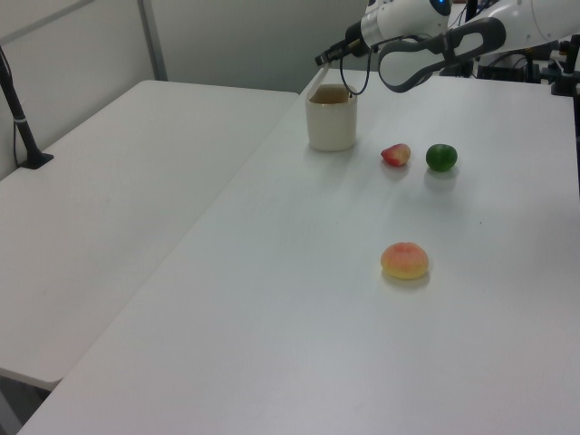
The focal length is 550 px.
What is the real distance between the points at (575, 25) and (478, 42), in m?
0.156
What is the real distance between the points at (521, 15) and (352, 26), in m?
0.395
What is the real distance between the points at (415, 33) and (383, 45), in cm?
7.9
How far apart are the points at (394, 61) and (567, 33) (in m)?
0.305
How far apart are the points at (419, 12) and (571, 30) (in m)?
0.286
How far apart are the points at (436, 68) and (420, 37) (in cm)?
10.9
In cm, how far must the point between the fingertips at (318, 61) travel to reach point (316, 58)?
1.2
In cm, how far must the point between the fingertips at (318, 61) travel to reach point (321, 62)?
2.5
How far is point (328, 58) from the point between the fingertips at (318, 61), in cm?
10.5
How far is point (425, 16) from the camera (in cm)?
110.0
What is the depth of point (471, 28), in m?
0.994
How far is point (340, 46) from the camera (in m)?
1.266
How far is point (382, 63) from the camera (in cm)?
110.8
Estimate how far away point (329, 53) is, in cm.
127.2
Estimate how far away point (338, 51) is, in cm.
127.3
